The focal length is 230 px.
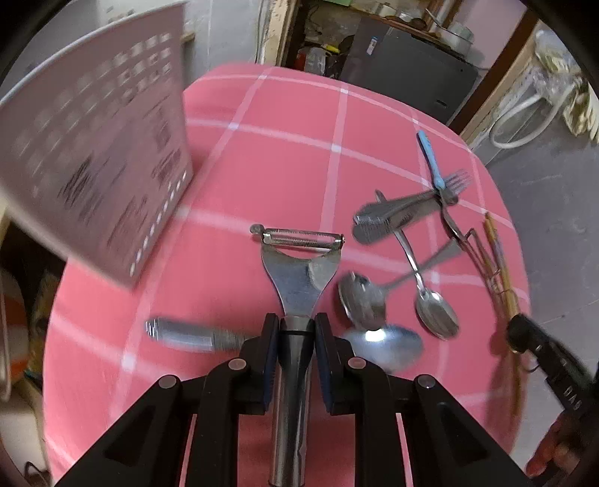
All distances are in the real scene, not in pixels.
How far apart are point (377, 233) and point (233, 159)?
13.1cm

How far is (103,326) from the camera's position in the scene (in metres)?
0.104

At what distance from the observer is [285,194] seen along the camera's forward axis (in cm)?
16.9

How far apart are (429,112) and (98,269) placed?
125.3 cm

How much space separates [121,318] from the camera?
110 mm

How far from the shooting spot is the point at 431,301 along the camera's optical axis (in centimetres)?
15.2

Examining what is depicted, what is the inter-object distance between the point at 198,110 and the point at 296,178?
140 mm

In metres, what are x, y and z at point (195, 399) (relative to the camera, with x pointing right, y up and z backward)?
(-0.034, -0.047, -0.063)

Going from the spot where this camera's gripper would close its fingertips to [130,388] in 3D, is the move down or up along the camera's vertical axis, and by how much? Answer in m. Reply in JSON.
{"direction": "down", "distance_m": 0.040}

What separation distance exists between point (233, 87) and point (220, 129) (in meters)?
0.082

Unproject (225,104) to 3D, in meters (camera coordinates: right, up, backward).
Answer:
(-0.075, 0.166, -0.197)

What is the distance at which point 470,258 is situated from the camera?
176 mm

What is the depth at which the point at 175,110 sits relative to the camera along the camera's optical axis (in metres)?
0.098

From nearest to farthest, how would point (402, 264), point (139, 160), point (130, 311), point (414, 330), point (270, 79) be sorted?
point (139, 160) → point (130, 311) → point (414, 330) → point (402, 264) → point (270, 79)

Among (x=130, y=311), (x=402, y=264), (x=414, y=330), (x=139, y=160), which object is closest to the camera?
(x=139, y=160)

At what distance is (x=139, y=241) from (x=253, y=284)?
0.251ft

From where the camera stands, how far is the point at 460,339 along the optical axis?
0.458 ft

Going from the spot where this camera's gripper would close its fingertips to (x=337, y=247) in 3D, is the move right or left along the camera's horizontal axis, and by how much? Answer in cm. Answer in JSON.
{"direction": "right", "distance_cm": 2.7}

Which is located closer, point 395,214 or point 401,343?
point 401,343

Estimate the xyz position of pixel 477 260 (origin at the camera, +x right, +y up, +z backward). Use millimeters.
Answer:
(178, 0, -175)

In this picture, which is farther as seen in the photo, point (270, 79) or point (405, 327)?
point (270, 79)

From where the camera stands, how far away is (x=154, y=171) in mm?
106

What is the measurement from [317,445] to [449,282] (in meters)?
0.159

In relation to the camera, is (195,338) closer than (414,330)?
Yes

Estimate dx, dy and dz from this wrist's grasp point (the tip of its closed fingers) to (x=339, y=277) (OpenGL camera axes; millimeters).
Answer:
(29, 24, -20)

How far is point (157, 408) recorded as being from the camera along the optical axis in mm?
50

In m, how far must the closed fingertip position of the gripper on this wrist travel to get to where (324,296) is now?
0.025
